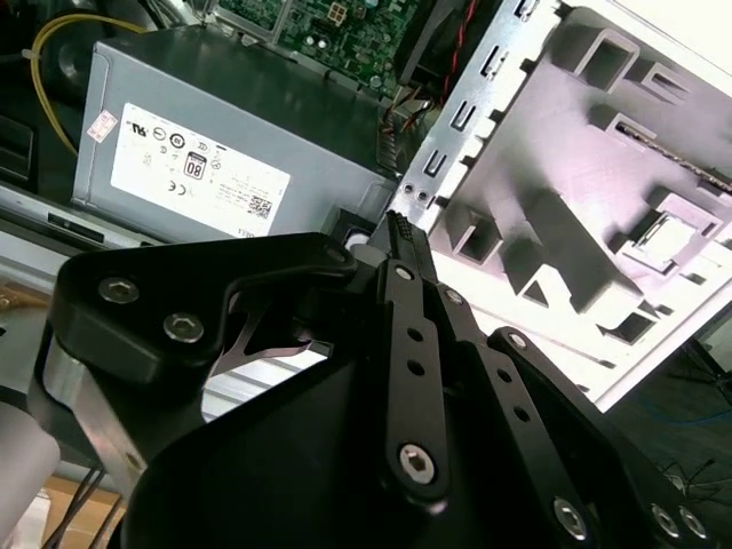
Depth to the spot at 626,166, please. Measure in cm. roughly 35.6 centimetres
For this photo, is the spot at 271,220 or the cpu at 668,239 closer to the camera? the spot at 271,220
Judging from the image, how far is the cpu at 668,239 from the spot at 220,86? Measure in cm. roughly 36.5 centimetres
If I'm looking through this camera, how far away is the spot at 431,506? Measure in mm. roughly 61 millimetres
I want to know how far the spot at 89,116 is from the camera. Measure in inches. roughly 7.8 inches
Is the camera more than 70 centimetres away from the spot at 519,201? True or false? false
